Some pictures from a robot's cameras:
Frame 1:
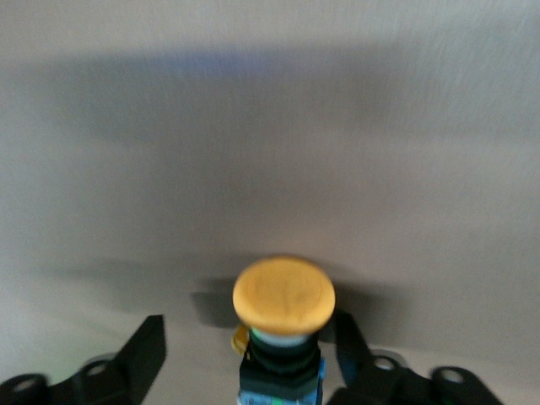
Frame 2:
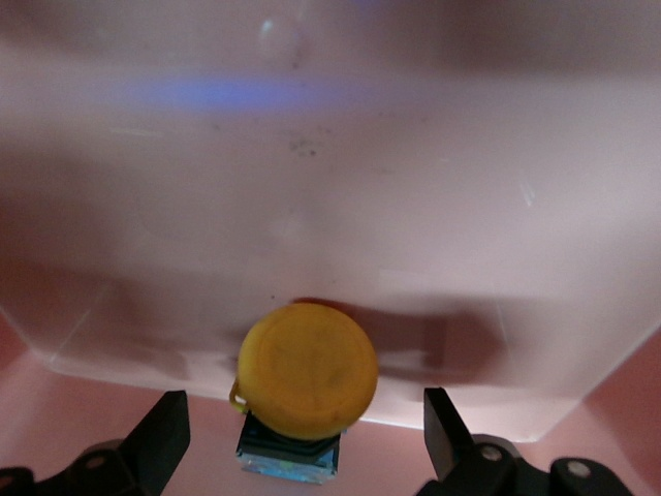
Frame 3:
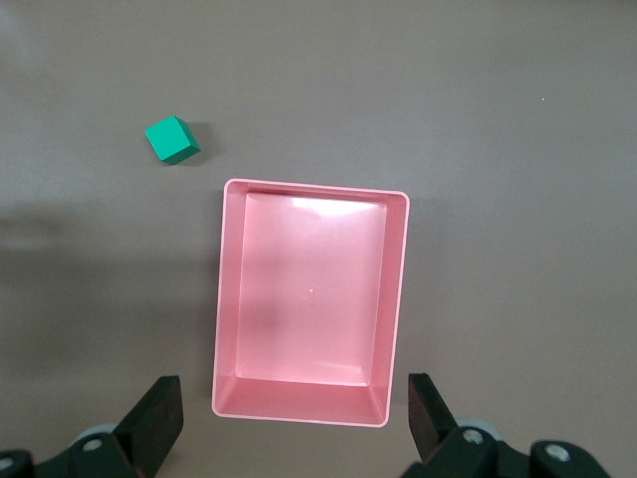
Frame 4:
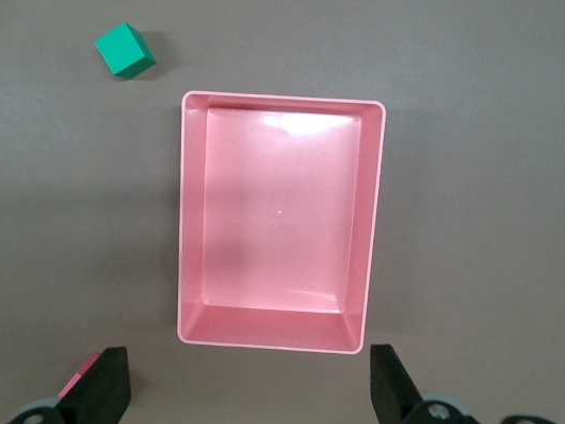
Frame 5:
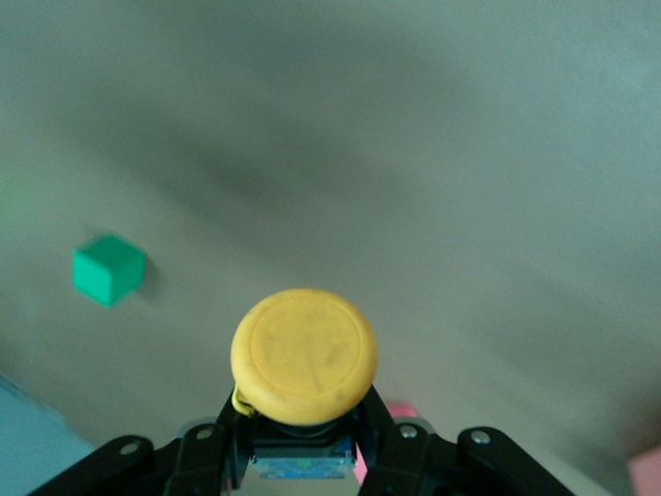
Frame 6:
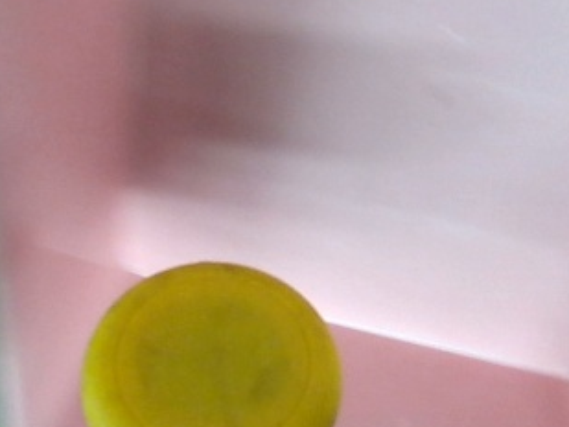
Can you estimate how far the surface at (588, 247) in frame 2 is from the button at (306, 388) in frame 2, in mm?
81 mm
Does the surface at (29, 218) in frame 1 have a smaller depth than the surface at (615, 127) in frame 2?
nope
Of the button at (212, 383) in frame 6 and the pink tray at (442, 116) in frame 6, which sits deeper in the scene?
the pink tray
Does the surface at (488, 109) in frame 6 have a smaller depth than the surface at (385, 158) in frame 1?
nope
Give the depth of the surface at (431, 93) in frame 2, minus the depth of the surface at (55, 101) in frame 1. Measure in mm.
-54 mm
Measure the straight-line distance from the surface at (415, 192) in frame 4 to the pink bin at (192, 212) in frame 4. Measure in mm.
321 mm
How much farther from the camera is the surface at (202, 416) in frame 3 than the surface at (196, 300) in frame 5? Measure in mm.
182 mm
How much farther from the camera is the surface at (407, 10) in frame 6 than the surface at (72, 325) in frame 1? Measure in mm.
44 mm
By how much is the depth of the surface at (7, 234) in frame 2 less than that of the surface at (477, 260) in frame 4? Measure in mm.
492 mm
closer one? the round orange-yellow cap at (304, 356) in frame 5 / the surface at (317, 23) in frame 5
the round orange-yellow cap at (304, 356) in frame 5
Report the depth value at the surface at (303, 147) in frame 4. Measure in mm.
592 mm
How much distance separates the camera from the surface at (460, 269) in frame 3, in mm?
615 mm
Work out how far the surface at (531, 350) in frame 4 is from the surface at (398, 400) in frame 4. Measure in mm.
653 mm
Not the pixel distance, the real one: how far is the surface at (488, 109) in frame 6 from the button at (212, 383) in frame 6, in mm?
186 mm
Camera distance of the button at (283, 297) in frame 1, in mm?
125 mm
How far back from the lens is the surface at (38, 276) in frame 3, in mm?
607 mm
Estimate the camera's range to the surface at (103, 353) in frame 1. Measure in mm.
200 mm
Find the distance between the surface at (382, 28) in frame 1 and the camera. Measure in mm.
99 mm
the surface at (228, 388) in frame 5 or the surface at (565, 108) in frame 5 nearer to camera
the surface at (565, 108) in frame 5
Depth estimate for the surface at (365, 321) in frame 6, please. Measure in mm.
340 mm
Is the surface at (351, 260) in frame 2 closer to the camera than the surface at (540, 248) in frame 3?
yep
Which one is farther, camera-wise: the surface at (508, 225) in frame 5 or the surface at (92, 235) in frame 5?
the surface at (92, 235) in frame 5
